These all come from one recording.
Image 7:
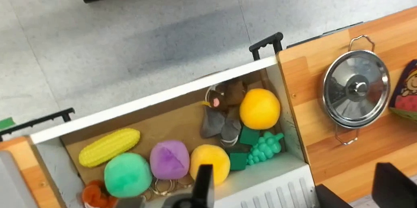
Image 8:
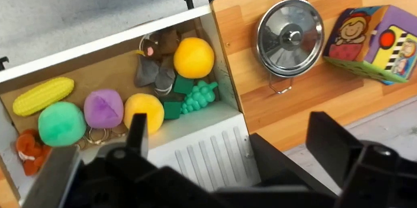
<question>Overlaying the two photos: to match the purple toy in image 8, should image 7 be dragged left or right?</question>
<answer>left</answer>
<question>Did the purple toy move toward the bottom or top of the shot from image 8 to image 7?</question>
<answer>bottom</answer>
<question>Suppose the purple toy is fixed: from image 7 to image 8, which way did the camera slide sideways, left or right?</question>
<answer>right</answer>
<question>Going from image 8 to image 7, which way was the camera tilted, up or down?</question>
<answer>up</answer>
